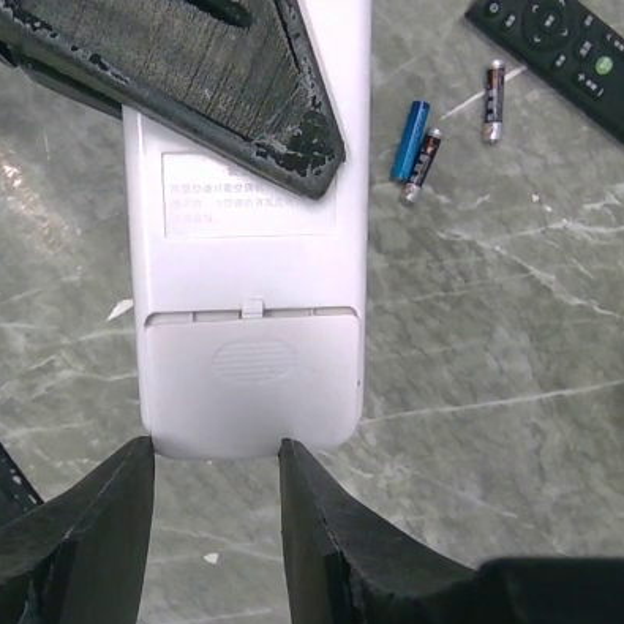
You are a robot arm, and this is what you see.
If the gripper must move toward the black remote, should it shift left or right in the camera image?
(a) left
(b) right
Answer: b
If someone looked at this image through the back of the sheet, on which side of the black remote would they see the blue battery near <416, 125>, left or right?
(a) left
(b) right
Answer: b
